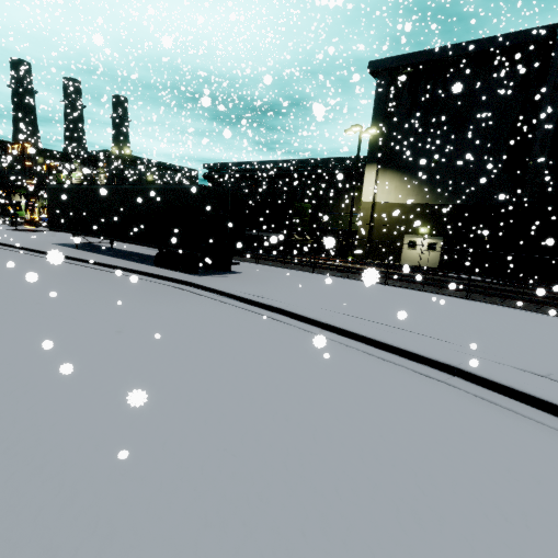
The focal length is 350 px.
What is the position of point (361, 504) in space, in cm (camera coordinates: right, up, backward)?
(80, -220, -322)

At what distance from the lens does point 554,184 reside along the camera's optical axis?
23.8 meters

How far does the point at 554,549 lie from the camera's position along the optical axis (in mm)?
2854

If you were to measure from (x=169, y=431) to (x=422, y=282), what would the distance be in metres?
15.5

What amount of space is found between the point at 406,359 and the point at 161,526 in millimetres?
5738

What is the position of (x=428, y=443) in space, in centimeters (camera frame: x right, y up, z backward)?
(192, -213, -434)

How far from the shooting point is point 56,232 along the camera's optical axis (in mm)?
36594

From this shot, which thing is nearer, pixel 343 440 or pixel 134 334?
pixel 343 440

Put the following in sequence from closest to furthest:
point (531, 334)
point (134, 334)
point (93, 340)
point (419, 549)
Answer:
point (419, 549) → point (93, 340) → point (134, 334) → point (531, 334)

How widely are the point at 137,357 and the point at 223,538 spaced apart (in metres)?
4.34

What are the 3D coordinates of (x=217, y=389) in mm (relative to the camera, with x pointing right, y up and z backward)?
(-966, -1763, -5394)

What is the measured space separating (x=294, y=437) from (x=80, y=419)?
107 inches

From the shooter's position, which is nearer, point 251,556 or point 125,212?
point 251,556

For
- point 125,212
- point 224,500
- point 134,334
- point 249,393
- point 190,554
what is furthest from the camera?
point 125,212

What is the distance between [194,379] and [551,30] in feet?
98.9

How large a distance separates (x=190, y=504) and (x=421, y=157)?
30.5 m

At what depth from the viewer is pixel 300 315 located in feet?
31.5

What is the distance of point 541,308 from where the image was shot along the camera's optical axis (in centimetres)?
1362

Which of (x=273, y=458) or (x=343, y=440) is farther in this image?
(x=343, y=440)

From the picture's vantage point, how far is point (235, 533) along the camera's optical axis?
2810mm

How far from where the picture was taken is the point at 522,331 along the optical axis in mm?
9475

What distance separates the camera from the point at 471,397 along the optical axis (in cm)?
577

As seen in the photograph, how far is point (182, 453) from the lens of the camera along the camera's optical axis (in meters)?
3.81
